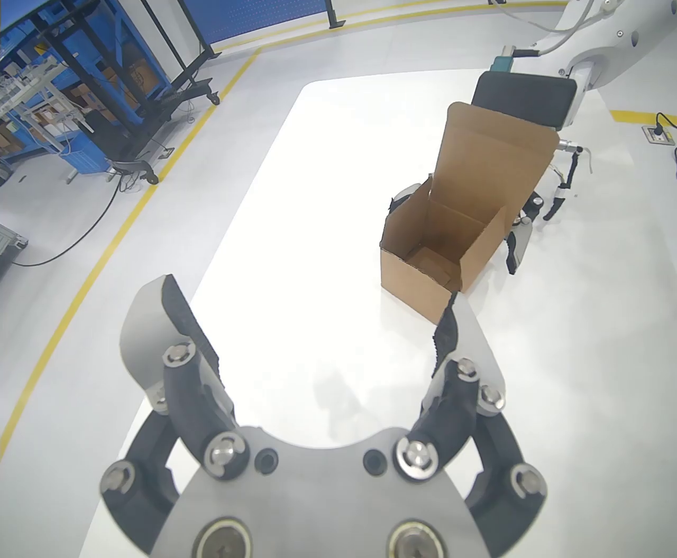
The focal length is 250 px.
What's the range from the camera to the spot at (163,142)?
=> around 2.06 m
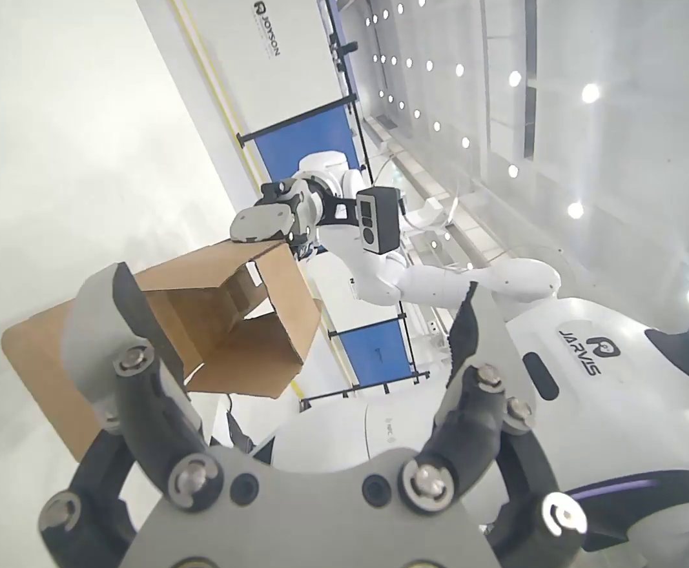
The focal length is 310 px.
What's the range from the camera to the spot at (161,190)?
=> around 0.43 m
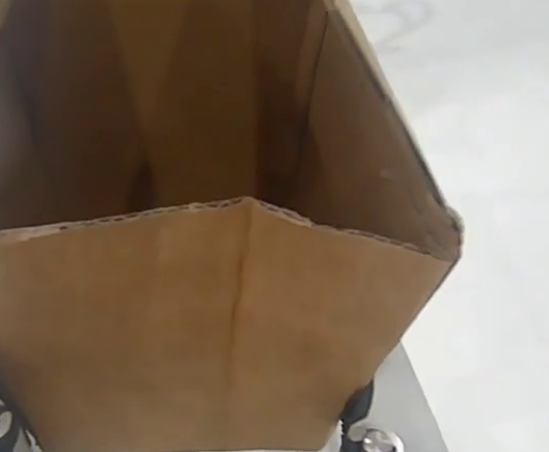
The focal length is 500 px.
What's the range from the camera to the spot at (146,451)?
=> around 0.12 m
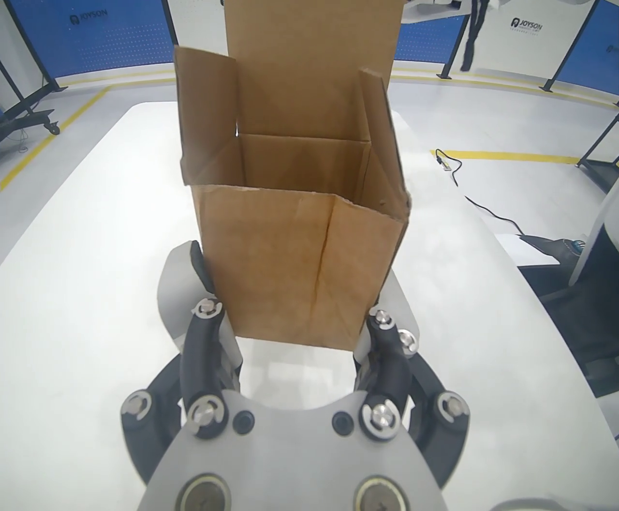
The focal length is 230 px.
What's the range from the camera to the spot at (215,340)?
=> around 0.08 m
